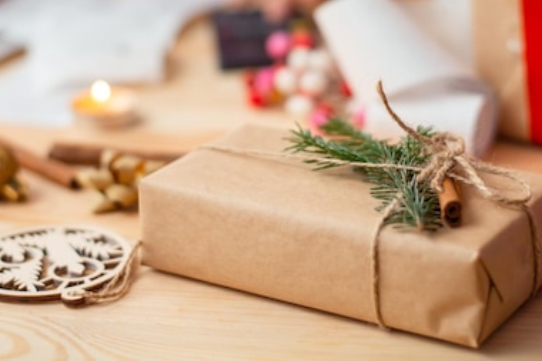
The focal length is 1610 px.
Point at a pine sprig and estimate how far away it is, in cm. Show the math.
Location: (377, 169)
Edges: (298, 127), (441, 219)
Apparent size = √((441 - 298)² + (219 - 127)²) = 170 px
Real size ≈ 8.0 cm
Distance from the camera = focal length × real size / apparent size = 1610 × 8.0 / 170 = 75.8 cm
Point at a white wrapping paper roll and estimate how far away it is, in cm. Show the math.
Location: (404, 70)
Edges: (323, 4), (491, 141)
Apparent size = √((491 - 323)² + (141 - 4)²) = 217 px
Real size ≈ 12.5 cm
Distance from the camera = focal length × real size / apparent size = 1610 × 12.5 / 217 = 92.7 cm
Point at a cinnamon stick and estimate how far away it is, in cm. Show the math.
Location: (101, 153)
Edges: (49, 153), (180, 154)
Apparent size = √((180 - 49)² + (154 - 153)²) = 131 px
Real size ≈ 7.5 cm
Distance from the camera = focal length × real size / apparent size = 1610 × 7.5 / 131 = 92.2 cm
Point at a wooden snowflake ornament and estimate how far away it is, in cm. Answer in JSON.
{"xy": [49, 266], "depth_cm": 78.1}
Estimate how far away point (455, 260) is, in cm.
68.6
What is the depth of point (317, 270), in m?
0.722
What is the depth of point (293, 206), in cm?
73.1
